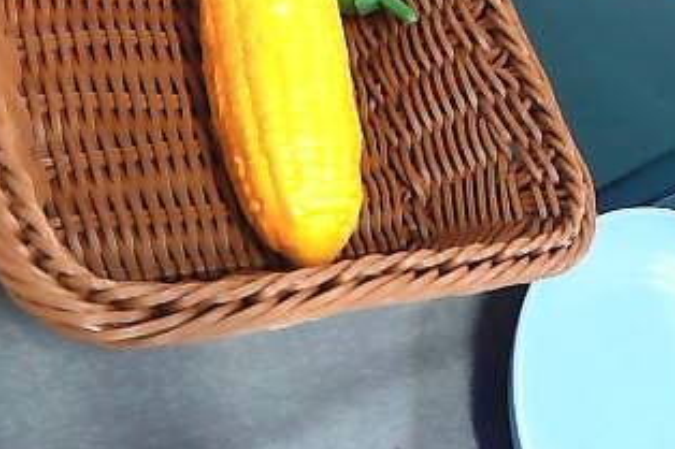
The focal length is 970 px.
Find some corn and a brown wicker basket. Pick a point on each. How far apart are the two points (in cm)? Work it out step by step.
Corn: at (278, 74), depth ≈ 30.1 cm
Brown wicker basket: at (106, 218), depth ≈ 30.1 cm
Difference across the image ≈ 6.9 cm
Depth difference = 30.1 - 30.1 = 0.0 cm
Total distance = √(difference across the image² + depth difference²) = √(6.9² + 0.0²) = 6.9 cm
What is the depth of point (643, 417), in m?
0.390
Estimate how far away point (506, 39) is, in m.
0.355
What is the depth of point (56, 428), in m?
0.279
